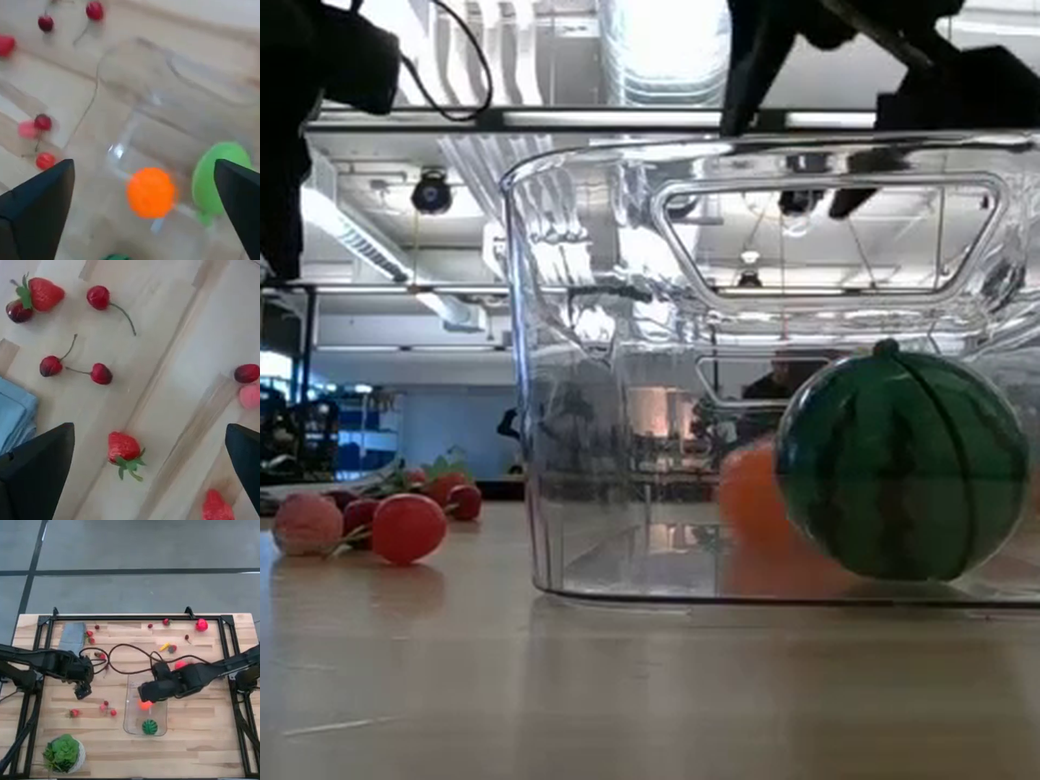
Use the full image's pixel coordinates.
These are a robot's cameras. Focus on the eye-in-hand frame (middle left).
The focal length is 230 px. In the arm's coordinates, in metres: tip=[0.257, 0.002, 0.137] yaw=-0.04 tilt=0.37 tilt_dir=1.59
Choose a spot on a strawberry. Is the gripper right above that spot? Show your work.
Strawberry: at (124, 449)
Where the gripper would land: (143, 413)
Error right in the picture ≈ -0.019 m
Error up in the picture ≈ -0.033 m
Picture right, in the arm's axes = (cos(yaw), sin(yaw)) = (cos(-0.04), sin(-0.04)) = (0.999, -0.040)
Picture up, in the arm's axes = (-sin(yaw), cos(yaw)) = (0.040, 0.999)
Move = error right × picture right + error up × picture up = -0.019 × (0.999, -0.040) + (-0.033) × (0.040, 0.999) = (-0.020, -0.032) m
Target = tip + move = (0.257, 0.002) + (-0.020, -0.032) = (0.237, -0.030) m
Length of the move = √((-0.020)² + (-0.032)²) = 0.038 m
Lined up (within 0.02 m)? 0.038 ≥ 0.02, so no
